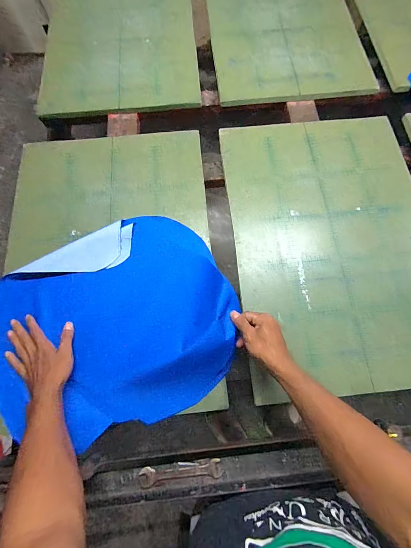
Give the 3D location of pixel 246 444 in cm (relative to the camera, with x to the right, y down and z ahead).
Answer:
(7.4, 30.2, 54.6)

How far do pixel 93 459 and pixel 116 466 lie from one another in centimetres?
4.1

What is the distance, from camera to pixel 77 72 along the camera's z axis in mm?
782

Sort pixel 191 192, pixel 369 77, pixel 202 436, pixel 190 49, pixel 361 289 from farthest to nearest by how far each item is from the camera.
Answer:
pixel 190 49 → pixel 369 77 → pixel 191 192 → pixel 361 289 → pixel 202 436

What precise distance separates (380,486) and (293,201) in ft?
1.724

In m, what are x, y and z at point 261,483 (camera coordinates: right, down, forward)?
(0.095, 0.348, 0.516)

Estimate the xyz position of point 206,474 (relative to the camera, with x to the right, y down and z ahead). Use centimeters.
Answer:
(0.3, 33.9, 52.6)

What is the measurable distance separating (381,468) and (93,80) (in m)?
1.004

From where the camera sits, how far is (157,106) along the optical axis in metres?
0.775

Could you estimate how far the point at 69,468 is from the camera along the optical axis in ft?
1.296

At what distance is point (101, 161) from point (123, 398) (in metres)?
0.540

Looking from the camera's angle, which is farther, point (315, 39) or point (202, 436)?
point (315, 39)

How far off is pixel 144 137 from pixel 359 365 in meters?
0.707

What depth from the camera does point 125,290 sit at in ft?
2.097

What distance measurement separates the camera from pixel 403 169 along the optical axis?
0.671 meters

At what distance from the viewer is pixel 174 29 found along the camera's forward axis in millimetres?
849

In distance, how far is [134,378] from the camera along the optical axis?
1.895ft

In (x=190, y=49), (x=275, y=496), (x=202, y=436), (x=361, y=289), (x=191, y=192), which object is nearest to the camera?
(x=275, y=496)

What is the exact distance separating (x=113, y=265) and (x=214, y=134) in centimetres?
44.4

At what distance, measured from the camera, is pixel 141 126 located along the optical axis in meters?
0.773

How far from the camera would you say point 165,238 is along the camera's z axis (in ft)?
2.097

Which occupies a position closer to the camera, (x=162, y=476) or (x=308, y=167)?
(x=162, y=476)

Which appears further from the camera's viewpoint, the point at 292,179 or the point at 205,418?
the point at 292,179
